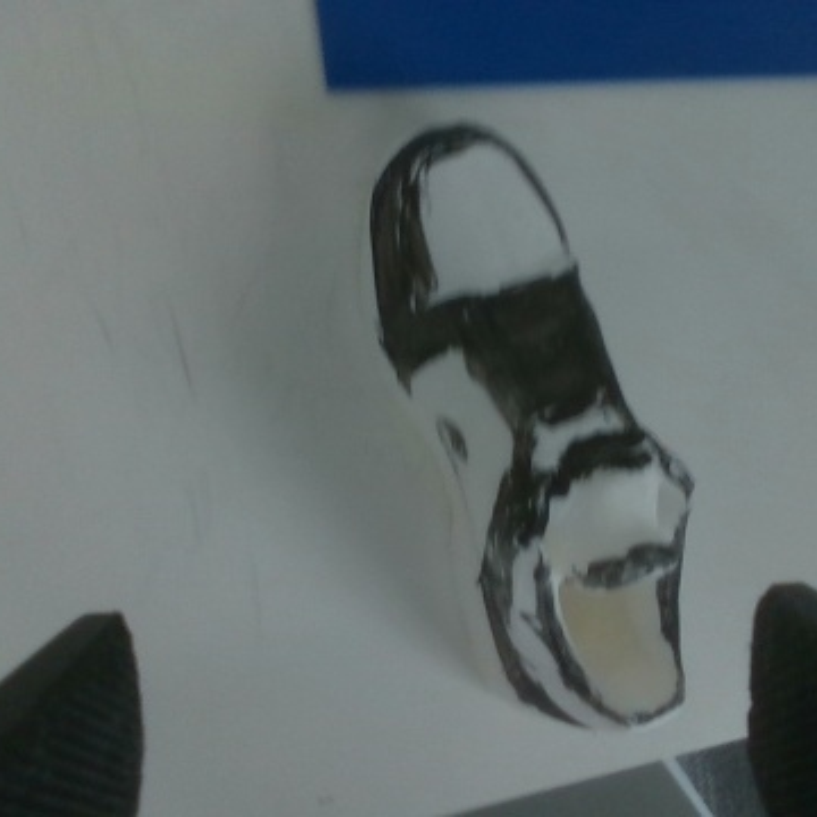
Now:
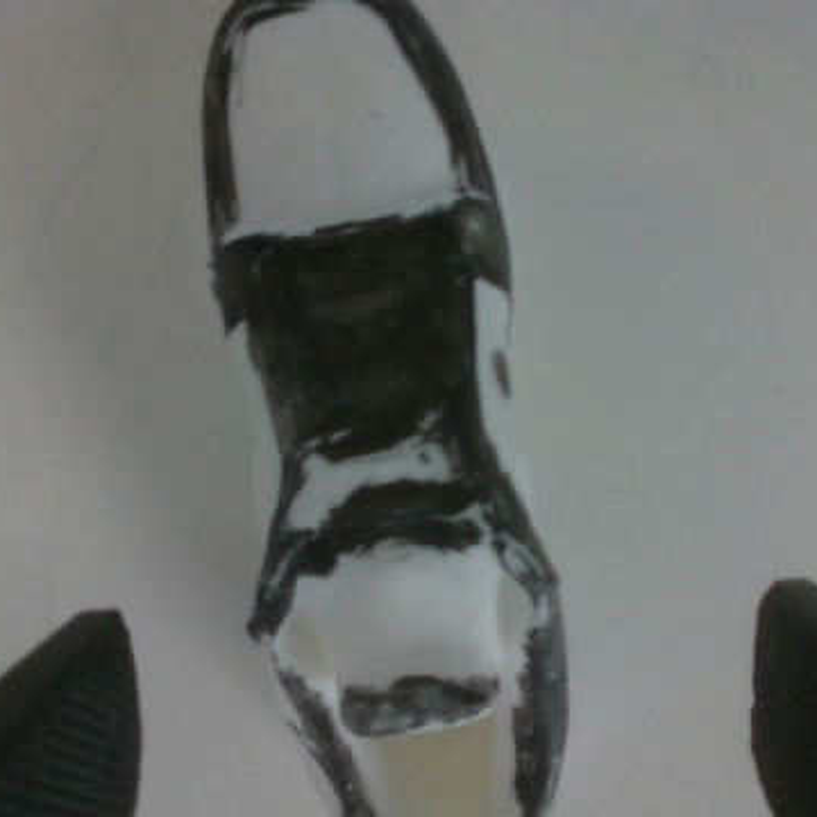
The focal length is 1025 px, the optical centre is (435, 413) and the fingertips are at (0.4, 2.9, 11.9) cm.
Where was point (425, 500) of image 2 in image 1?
[615, 440]
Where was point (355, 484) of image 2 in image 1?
[569, 438]
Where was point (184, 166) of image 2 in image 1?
[337, 265]
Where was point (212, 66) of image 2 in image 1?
[395, 192]
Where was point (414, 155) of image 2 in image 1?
[543, 236]
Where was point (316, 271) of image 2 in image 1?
[505, 313]
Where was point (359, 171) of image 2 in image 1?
[518, 249]
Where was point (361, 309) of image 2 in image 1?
[540, 334]
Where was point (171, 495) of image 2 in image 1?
[343, 504]
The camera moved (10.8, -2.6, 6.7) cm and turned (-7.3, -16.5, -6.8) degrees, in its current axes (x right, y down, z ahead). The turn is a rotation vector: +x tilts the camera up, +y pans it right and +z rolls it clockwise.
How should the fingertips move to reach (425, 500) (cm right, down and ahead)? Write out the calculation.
Same point in image 1: (615, 440)
Lens distortion: small
Corrected for the turn = (615, 440) rotated by (7.3, 16.5, 6.8) degrees = (949, 347)
Parallax in x = 949 - 425 = 524 px
Pixels from centre = 949 - 435 = 514 px
Depth = (focal length * move right - pixels from centre * move ahead) / parallax = (1025 * 10.8 - 514 * 6.7) / 524 = (11070 - 3443.8) / 524 = 7626.2 / 524 = 14.6 cm
Right of the camera = (x - centre x) * depth / focal length = (425 - 435) * 14.6 / 1025 = -0.1 cm
Down from the camera = (y - centre y) * depth / focal length = (500 - 413) * 14.6 / 1025 = 1.2 cm
From the fingertips = (right, down, depth) - fingertips = (-0.1, 1.2, 14.6) - (0.4, 2.9, 11.9) = (-0.5, -1.7, 2.7) cm
Is that point where the fingertips would close? no
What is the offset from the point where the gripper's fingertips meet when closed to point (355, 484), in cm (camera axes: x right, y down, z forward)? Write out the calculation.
Same point in image 1: (569, 438)
Lens distortion: small
Corrected for the turn = (569, 438) rotated by (7.3, 16.5, 6.8) degrees = (895, 339)
Parallax in x = 895 - 355 = 540 px
Pixels from centre = 895 - 435 = 460 px
Depth = (focal length * move right - pixels from centre * move ahead) / parallax = (1025 * 10.8 - 460 * 6.7) / 540 = (11070 - 3082) / 540 = 7988 / 540 = 14.8 cm
Right of the camera = (x - centre x) * depth / focal length = (355 - 435) * 14.8 / 1025 = -1.2 cm
Down from the camera = (y - centre y) * depth / focal length = (484 - 413) * 14.8 / 1025 = 1.0 cm
From the fingertips = (right, down, depth) - fingertips = (-1.2, 1.0, 14.8) - (0.4, 2.9, 11.9) = (-1.6, -1.9, 2.9) cm
Is that point where the fingertips would close? no
